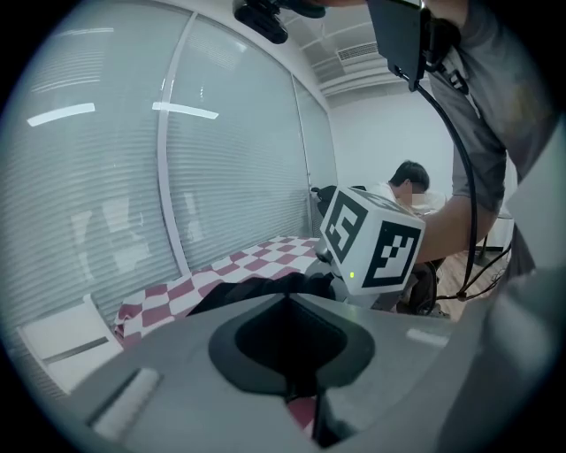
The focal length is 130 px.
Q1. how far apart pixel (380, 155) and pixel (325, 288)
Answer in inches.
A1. 89 inches

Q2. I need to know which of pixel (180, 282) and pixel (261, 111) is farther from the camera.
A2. pixel (261, 111)

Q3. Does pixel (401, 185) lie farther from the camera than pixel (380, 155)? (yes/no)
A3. no

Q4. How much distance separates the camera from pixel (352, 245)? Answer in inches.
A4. 4 inches

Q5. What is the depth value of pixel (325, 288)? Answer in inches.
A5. 7 inches

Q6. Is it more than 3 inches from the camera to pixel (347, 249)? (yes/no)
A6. yes

